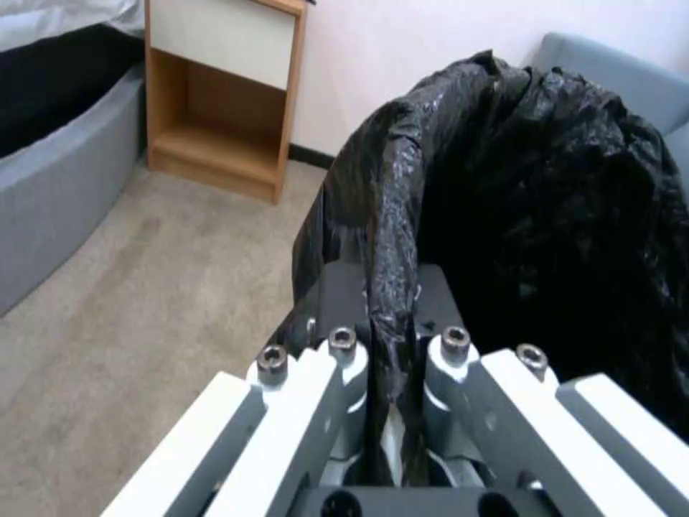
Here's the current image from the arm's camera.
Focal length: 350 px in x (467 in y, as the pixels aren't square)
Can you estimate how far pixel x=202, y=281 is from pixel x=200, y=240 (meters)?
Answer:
They're about 0.132 meters apart.
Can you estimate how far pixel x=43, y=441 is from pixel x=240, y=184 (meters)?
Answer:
They're about 0.719 meters apart.
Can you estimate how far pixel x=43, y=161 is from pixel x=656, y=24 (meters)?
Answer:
They're about 1.824 meters apart.
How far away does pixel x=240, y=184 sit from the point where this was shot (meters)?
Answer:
Close to 1.108 meters.
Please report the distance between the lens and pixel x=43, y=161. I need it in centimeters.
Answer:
Estimated at 64.6 centimeters.
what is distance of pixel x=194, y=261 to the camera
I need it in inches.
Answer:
The camera is 33.6 inches from pixel x=194, y=261.
